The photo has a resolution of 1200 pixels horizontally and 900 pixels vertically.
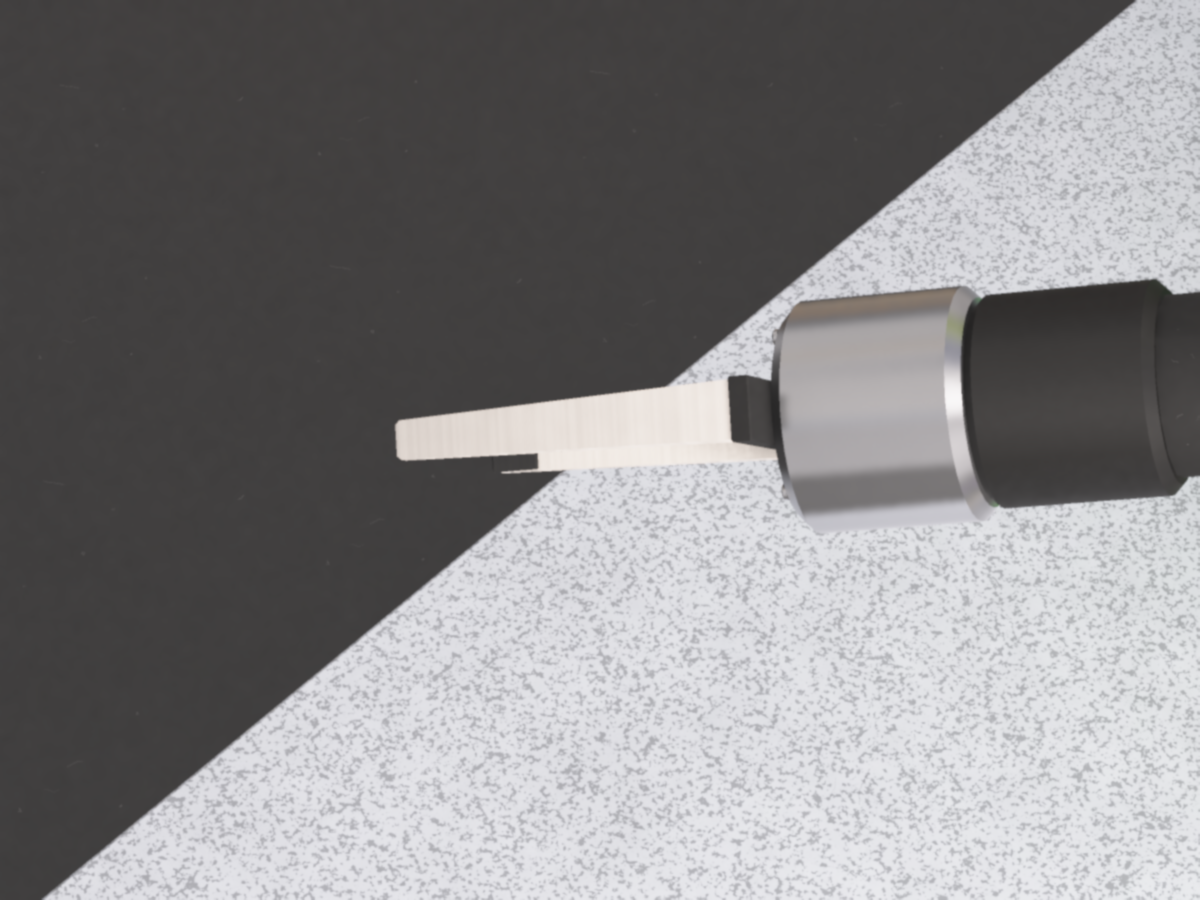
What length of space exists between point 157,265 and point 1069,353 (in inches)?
65.39

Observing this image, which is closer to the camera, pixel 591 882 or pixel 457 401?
pixel 591 882

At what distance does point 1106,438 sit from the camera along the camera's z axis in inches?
43.09

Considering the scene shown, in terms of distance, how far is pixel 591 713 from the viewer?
1541 mm

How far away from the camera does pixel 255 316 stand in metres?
2.67

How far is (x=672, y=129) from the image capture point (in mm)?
2799

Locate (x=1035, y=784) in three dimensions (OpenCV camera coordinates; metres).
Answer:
(0.163, 0.125, 1.523)

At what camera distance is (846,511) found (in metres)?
1.13

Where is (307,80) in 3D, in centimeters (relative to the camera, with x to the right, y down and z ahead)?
(-20.3, -25.7, 282.4)

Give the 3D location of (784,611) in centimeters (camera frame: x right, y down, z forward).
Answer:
(7.2, 6.3, 157.7)

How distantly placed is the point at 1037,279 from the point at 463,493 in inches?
36.02

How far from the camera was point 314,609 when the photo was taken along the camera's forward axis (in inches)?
98.57

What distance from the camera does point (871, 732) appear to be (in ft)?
5.04

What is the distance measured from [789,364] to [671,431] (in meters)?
0.04

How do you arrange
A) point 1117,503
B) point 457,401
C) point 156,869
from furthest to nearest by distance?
point 457,401
point 1117,503
point 156,869

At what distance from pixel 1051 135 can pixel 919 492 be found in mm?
670

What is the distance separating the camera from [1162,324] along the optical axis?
1.10 metres

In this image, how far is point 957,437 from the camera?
3.625 feet

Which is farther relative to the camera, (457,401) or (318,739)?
(457,401)

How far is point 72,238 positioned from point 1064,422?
1694 mm

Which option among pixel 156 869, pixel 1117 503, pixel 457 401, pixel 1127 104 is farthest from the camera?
pixel 457 401

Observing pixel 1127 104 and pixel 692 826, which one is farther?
pixel 1127 104

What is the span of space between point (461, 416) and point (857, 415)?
11.3 centimetres
